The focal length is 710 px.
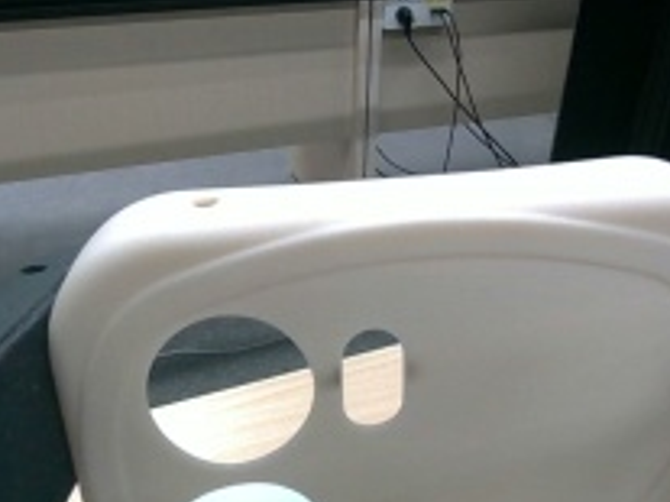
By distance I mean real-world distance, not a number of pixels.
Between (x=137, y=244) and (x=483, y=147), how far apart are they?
2.459 meters

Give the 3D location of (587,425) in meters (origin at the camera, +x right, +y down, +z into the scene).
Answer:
(0.031, 0.021, 0.087)

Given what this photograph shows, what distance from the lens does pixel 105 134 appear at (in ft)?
5.136

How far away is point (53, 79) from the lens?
146.6cm

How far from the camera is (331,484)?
0.285ft

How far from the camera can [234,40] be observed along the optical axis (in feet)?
5.087

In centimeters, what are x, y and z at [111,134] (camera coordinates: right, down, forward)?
(-50.1, -26.2, 157.1)

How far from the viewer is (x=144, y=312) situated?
0.248 ft

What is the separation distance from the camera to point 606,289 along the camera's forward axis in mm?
80

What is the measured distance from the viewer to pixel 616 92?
1.420m

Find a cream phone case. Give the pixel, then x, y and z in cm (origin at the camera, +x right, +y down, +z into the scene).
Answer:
[419, 377], at (1.0, 1.5, 8.2)

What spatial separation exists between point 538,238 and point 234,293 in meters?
0.034

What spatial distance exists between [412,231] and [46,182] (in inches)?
97.21

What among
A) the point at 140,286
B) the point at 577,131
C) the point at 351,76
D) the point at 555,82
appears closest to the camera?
the point at 140,286

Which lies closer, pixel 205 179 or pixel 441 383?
pixel 441 383

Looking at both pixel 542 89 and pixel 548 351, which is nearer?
pixel 548 351

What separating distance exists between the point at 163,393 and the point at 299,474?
1451 millimetres

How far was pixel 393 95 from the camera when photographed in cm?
174.1
